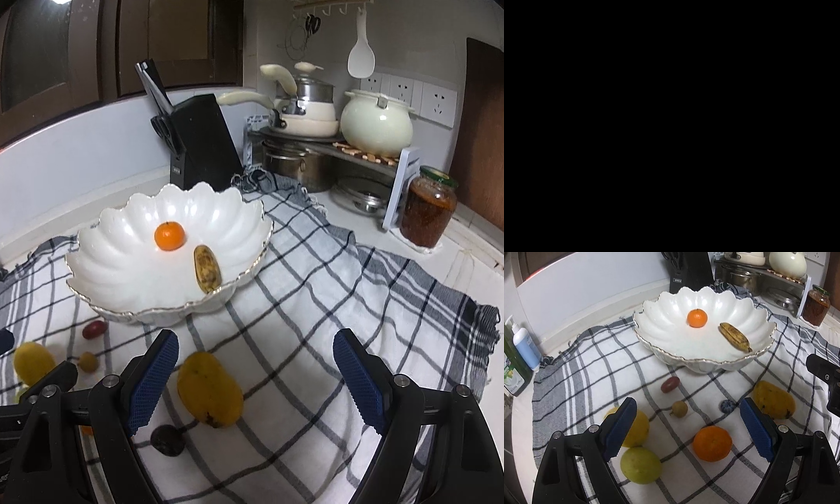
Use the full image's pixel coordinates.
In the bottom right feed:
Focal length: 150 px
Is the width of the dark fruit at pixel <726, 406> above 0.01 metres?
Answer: yes
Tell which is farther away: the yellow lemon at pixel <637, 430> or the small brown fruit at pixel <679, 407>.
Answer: the small brown fruit
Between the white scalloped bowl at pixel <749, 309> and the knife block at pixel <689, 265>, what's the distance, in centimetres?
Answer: approx. 23.4 centimetres
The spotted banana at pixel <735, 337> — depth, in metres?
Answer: approx. 0.277 metres
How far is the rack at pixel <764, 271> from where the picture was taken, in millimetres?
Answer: approx. 414 millimetres
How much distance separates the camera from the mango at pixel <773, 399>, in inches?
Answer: approx. 6.9 inches
